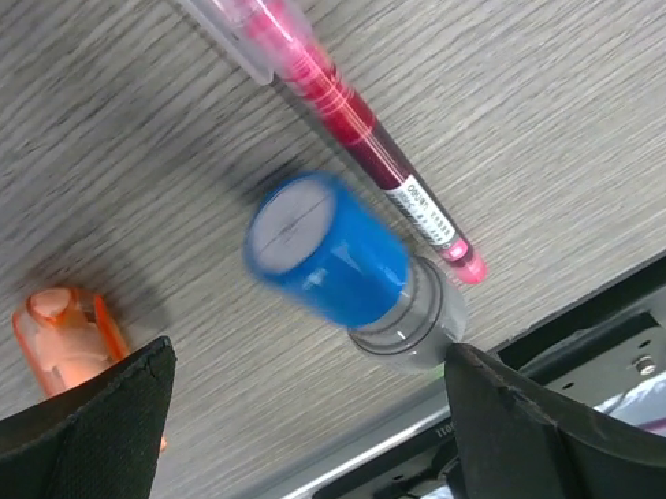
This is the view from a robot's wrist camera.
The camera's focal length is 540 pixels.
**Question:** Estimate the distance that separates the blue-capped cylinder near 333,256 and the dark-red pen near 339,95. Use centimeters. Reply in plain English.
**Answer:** The distance from the blue-capped cylinder near 333,256 to the dark-red pen near 339,95 is 3.3 centimetres.

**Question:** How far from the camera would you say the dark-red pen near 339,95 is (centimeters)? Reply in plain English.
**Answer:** The photo places the dark-red pen near 339,95 at a depth of 10.9 centimetres.

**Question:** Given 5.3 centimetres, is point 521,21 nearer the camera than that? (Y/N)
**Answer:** N

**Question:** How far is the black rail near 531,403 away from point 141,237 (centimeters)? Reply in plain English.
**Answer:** In the real scene, the black rail near 531,403 and point 141,237 are separated by 9.2 centimetres, point to point.

